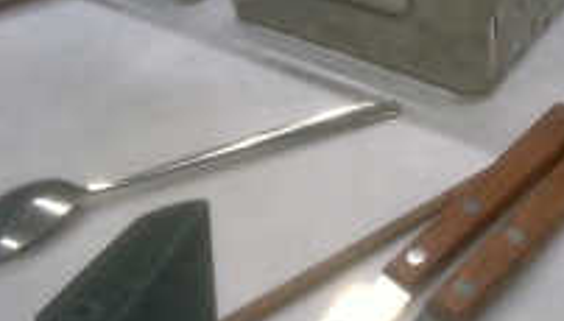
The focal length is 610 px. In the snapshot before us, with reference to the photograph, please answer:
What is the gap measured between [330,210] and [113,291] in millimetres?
156

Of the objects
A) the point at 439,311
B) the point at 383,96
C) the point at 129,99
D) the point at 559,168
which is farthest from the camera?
the point at 129,99

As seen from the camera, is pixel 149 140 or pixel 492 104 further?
pixel 149 140

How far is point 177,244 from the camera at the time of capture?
0.085 metres

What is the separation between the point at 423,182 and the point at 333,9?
95 mm

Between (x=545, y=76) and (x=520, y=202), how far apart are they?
81 mm

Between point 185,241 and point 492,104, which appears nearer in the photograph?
point 185,241

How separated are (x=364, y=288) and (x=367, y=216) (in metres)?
0.032

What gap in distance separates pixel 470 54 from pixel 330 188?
0.254ft

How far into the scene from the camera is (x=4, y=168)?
0.279m

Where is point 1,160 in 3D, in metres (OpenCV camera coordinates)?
(-0.121, 0.001, 0.284)

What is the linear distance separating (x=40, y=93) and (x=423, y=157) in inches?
7.61

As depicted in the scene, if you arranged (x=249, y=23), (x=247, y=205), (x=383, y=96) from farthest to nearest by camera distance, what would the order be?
(x=249, y=23)
(x=383, y=96)
(x=247, y=205)

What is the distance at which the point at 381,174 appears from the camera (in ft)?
0.765

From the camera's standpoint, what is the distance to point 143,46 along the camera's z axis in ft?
1.087

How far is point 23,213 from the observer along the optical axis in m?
0.253

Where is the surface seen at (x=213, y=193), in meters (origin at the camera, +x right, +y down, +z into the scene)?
(-0.026, 0.013, 0.243)

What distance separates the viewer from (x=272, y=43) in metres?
0.312

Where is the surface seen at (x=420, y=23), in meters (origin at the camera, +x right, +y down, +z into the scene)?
(0.056, -0.055, 0.243)

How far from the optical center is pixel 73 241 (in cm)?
24.0

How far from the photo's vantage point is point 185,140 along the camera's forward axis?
27.0cm

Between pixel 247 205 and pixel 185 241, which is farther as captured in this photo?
pixel 247 205

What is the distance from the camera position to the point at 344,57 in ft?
0.958
